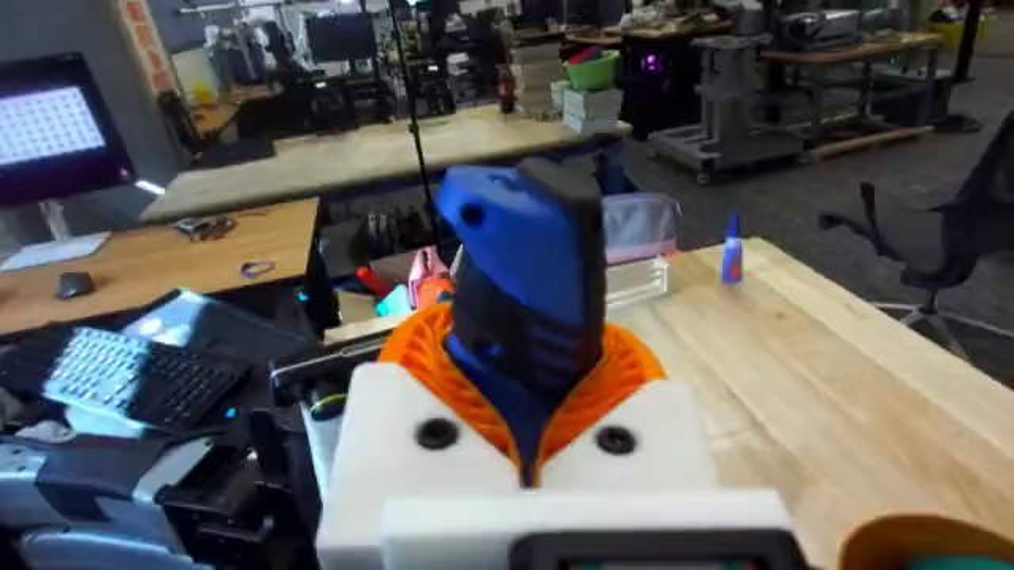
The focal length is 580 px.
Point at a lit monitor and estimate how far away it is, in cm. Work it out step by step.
Position in the image: (57, 129)
Opposite edges: (44, 56), (69, 195)
Span in pixels = sqrt((69 - 44)**2 + (195 - 56)**2) = 141 px
Real span ~ 38.9 cm
Distance from the camera = focal length * real span / span in pixels = 580 * 38.9 / 141 = 160.0 cm
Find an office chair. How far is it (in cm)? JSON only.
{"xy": [951, 252], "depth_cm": 161.4}
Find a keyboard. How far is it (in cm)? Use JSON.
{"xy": [118, 368], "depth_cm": 85.2}
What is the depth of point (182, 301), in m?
1.04
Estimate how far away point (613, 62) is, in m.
2.49
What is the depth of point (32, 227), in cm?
196.4
